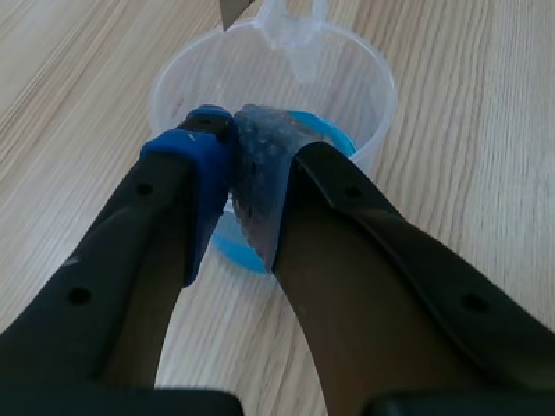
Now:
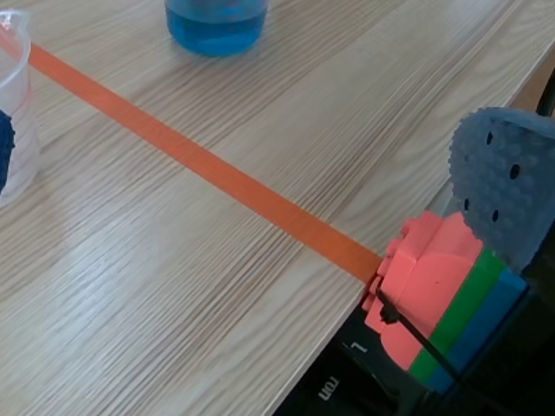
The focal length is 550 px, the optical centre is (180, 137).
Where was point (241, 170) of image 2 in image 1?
out of view
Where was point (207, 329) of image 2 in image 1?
out of view
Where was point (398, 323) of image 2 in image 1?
out of view
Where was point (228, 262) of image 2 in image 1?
out of view
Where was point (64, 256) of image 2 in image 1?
out of view
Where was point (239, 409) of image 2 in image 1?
out of view
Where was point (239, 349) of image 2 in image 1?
out of view
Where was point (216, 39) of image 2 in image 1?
hidden
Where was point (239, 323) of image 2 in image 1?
out of view
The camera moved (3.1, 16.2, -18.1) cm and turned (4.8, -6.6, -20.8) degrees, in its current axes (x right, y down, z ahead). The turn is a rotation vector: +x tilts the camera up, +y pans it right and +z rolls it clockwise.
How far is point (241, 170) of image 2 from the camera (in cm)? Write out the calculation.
In image 1: out of view, so can't triangulate
Estimated depth ≈ 33.3 cm
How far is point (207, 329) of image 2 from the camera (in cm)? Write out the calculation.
In image 1: out of view, so can't triangulate
Estimated depth ≈ 25.4 cm
